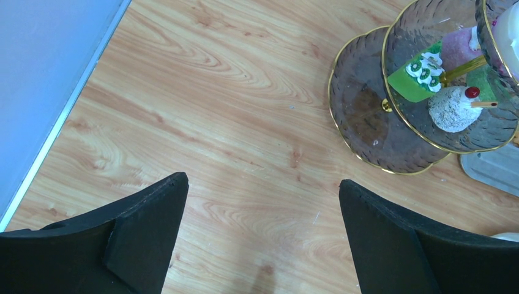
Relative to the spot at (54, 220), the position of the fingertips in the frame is higher.
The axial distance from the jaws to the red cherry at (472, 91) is 0.164 m.
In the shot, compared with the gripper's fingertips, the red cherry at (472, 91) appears higher.
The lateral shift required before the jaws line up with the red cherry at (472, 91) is 0.235 m to the right.
